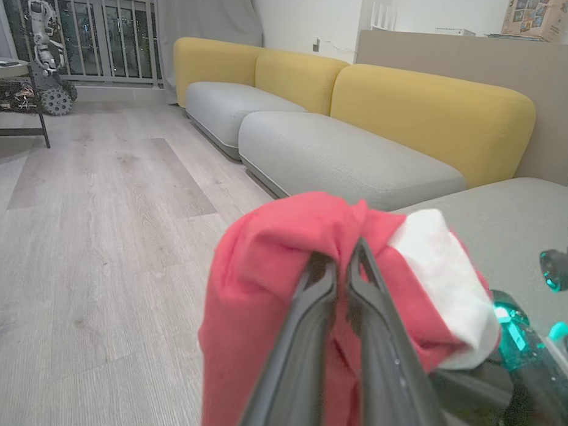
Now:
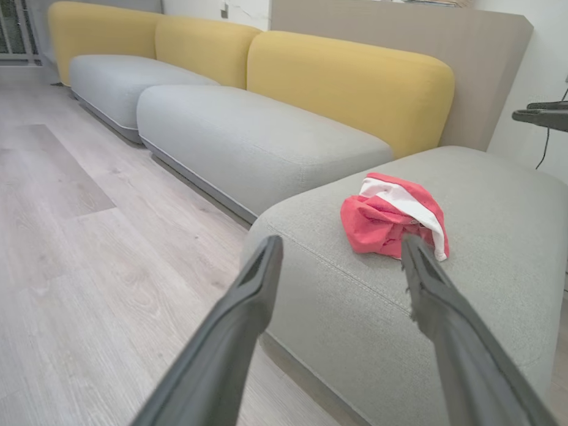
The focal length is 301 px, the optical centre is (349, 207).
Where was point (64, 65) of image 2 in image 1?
[182, 89]
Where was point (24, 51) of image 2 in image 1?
[151, 76]
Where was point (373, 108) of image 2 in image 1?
[448, 137]
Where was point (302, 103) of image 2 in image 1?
[379, 130]
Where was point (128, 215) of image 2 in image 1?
[226, 219]
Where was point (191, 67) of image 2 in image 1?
[284, 94]
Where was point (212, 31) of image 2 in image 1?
[304, 63]
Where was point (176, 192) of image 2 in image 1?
[264, 203]
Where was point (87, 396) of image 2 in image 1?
[188, 366]
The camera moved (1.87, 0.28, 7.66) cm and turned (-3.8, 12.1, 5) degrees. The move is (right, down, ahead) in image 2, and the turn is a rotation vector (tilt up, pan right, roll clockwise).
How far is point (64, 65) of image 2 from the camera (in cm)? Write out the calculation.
In image 1: (182, 89)
Lens distortion: too large to triangulate
Depth ≈ 204.5 cm
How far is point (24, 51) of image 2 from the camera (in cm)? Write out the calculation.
In image 1: (151, 76)
Lens distortion: too large to triangulate
Depth ≈ 243.4 cm
